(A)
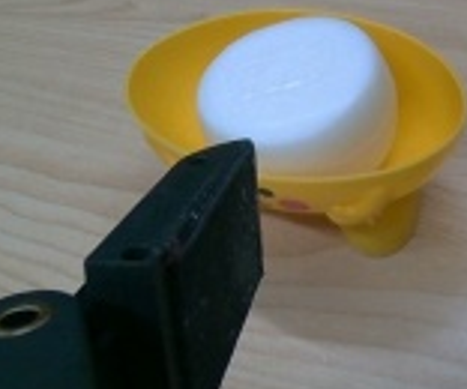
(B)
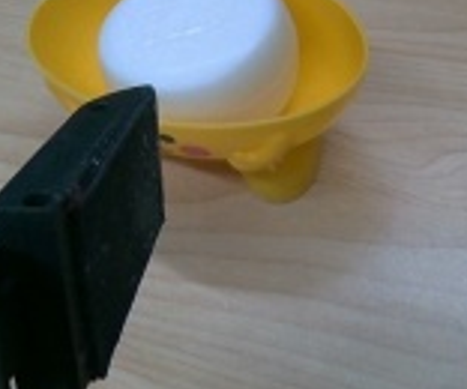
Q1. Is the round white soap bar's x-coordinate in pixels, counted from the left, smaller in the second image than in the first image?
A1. yes

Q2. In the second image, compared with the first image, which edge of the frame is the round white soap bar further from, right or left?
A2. right

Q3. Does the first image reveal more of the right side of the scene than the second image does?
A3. no

